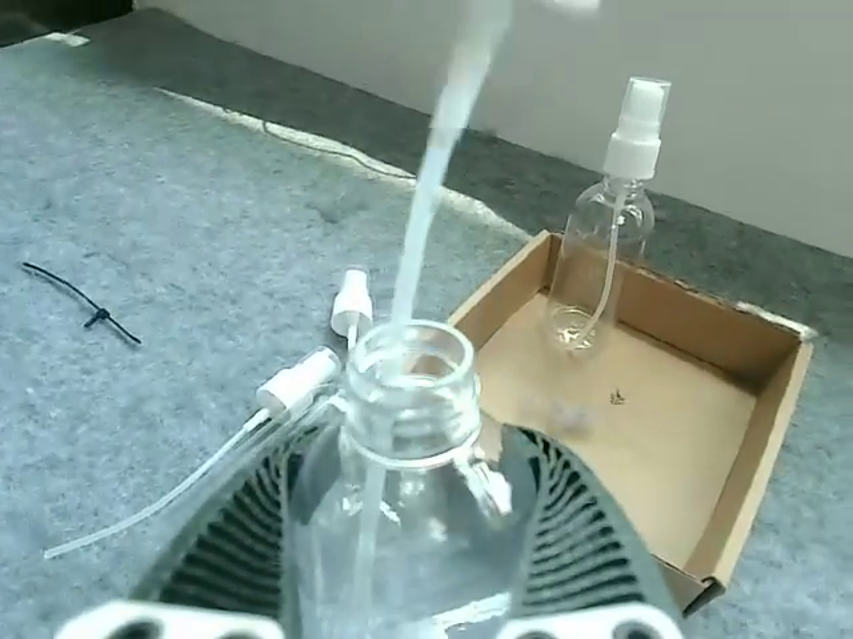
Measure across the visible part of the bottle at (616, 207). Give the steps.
Actual span ≈ 14.5 cm
Edges: (561, 349), (665, 82)
Span in pixels = sqrt((665 - 561)^2 + (349 - 82)^2) = 287 px
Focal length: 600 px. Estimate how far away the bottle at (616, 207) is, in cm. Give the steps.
Depth = focal length * actual span / span in pixels = 600 * 14.5 / 287 = 30.3 cm
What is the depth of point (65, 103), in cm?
51.6
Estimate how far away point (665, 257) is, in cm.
41.1
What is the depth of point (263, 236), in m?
0.40
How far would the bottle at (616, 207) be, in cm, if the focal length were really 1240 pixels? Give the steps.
Depth = focal length * actual span / span in pixels = 1240 * 14.5 / 287 = 62.6 cm
